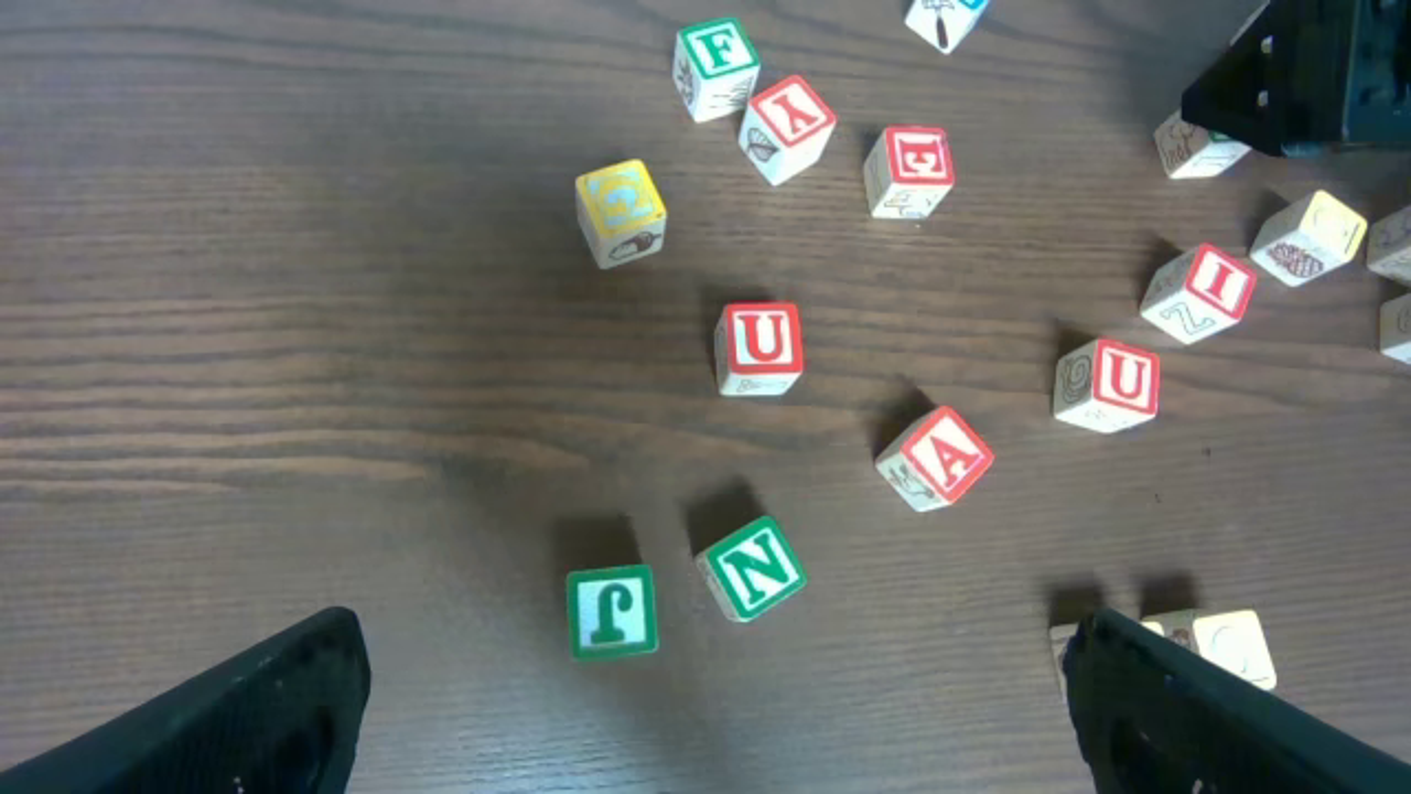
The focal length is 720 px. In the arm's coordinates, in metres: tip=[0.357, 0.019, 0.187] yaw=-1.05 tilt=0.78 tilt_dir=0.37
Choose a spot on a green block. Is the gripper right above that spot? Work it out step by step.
Green block: pixel (609, 592)
Spot straight below the gripper: (637, 639)
Gap right in the picture ~ -0.011 m
Gap up in the picture ~ 0.015 m
Picture right, in the arm's axes = (cos(yaw), sin(yaw)) = (cos(-1.05), sin(-1.05)) = (0.498, -0.867)
Picture up, in the arm's axes = (-sin(yaw), cos(yaw)) = (0.867, 0.498)
Move = gap right * picture right + gap up * picture up = -0.011 * (0.498, -0.867) + 0.015 * (0.867, 0.498) = (0.008, 0.017) m
Target = tip + move = (0.357, 0.019) + (0.008, 0.017) = (0.365, 0.036) m
Distance to move = sqrt(0.008**2 + 0.017**2) = 0.019 m
Lined up (within 0.02 m)? 0.019 < 0.02, so yes
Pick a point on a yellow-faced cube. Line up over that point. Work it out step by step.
Yellow-faced cube: pixel (620, 199)
Spot straight below the gripper: (637, 639)
Gap right in the picture ~ -0.014 m
Gap up in the picture ~ 0.172 m
Picture right, in the arm's axes = (cos(yaw), sin(yaw)) = (cos(-1.05), sin(-1.05)) = (0.498, -0.867)
Picture up, in the arm's axes = (-sin(yaw), cos(yaw)) = (0.867, 0.498)
Move = gap right * picture right + gap up * picture up = -0.014 * (0.498, -0.867) + 0.172 * (0.867, 0.498) = (0.142, 0.098) m
Target = tip + move = (0.357, 0.019) + (0.142, 0.098) = (0.499, 0.117) m
Distance to move = sqrt(0.142**2 + 0.098**2) = 0.173 m
Lined up already (within 0.02 m)? 0.173 >= 0.02, so no
